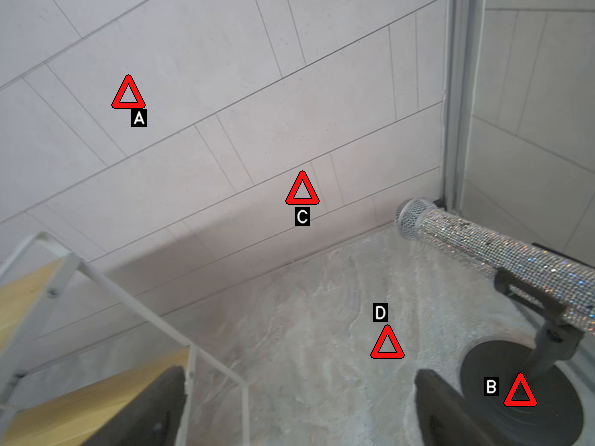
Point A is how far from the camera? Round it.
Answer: approx. 35 cm
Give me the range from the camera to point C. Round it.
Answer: approx. 49 cm
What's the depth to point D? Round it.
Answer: approx. 39 cm
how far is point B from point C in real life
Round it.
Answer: approx. 40 cm
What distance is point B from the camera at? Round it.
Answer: approx. 27 cm
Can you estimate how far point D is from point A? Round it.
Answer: approx. 51 cm
